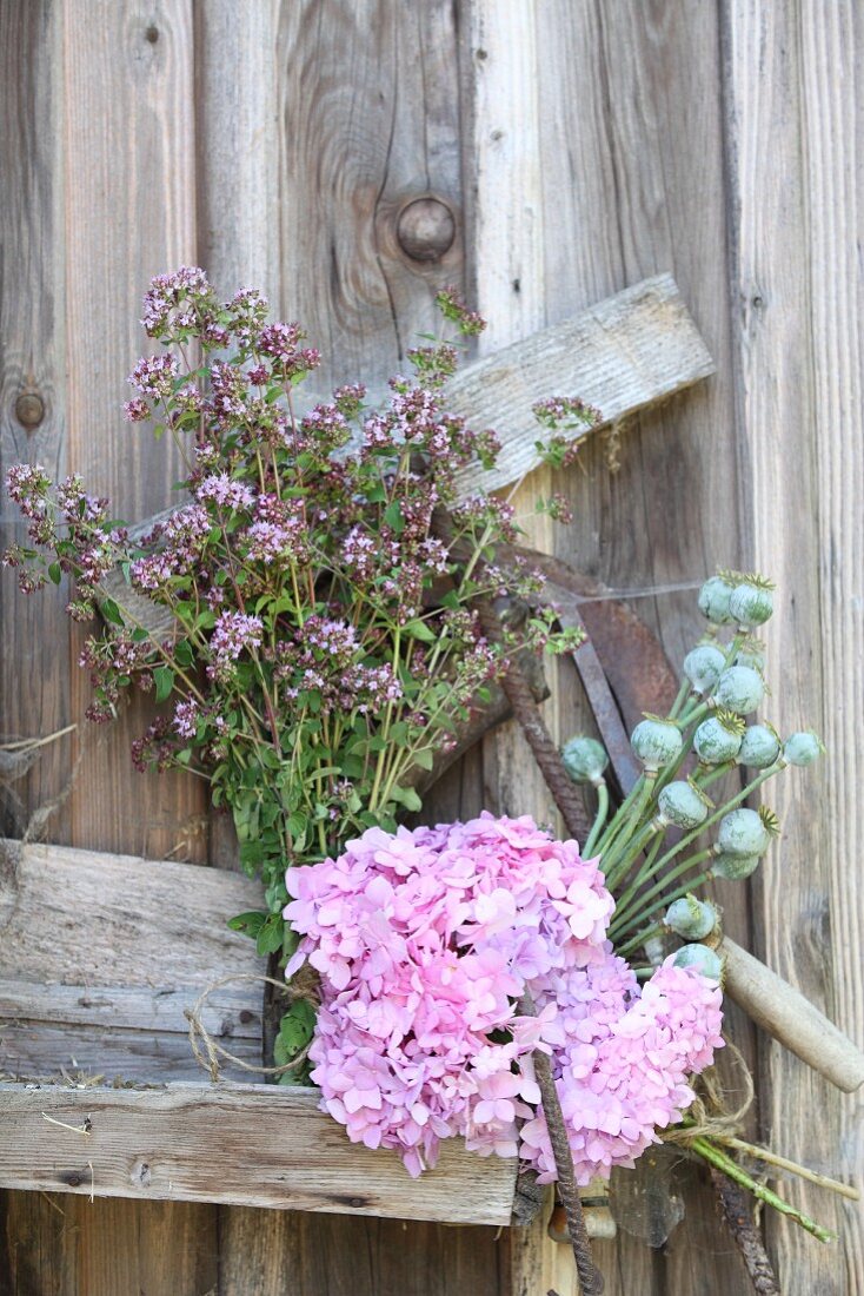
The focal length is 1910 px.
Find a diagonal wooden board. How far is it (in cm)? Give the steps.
Location: (532, 368)
Opposite edges: (118, 601), (688, 316)
Size in pixels = √((688 - 118)² + (601 - 316)²) = 637 px
Real size ≈ 33.2 cm
Distance from the camera = focal length × real size / size in pixels = 1910 × 33.2 / 637 = 99.5 cm
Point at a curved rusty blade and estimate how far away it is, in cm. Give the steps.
Location: (610, 660)
Opposite edges: (558, 559), (639, 774)
Size in pixels = √((639 - 558)² + (774 - 559)²) = 230 px
Real size ≈ 11.9 cm
Distance from the camera = focal length × real size / size in pixels = 1910 × 11.9 / 230 = 98.8 cm
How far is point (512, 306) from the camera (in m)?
1.021
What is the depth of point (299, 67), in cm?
102.8
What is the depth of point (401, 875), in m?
0.857
